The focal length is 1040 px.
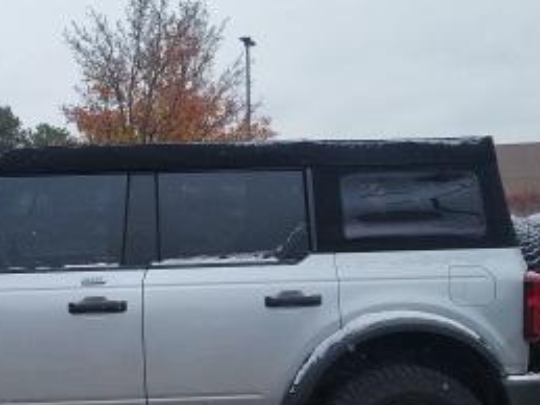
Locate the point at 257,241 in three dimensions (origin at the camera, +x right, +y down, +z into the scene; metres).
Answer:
(-0.06, 0.18, 4.83)

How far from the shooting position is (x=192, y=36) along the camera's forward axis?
2573 centimetres

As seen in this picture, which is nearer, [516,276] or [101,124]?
[516,276]

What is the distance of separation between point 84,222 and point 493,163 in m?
1.90

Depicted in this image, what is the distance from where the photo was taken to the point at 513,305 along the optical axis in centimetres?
486

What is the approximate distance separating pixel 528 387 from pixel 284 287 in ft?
3.88

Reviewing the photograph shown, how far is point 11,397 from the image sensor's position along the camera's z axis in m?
4.49

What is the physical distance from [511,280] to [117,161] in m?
1.87

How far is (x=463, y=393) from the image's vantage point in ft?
15.5

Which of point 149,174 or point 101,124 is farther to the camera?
point 101,124

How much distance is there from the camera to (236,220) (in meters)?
4.85

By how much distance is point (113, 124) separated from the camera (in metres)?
24.8

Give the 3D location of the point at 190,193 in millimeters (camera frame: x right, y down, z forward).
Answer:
(-366, -43, 4838)

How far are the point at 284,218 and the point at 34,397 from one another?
1409 millimetres

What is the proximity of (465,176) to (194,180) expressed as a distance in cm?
125

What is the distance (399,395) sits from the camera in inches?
182

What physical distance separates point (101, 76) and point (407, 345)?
68.3ft

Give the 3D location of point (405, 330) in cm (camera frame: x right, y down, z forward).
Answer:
(59, 57, 470)

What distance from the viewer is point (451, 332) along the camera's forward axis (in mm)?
4727

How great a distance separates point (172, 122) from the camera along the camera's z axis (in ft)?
80.8
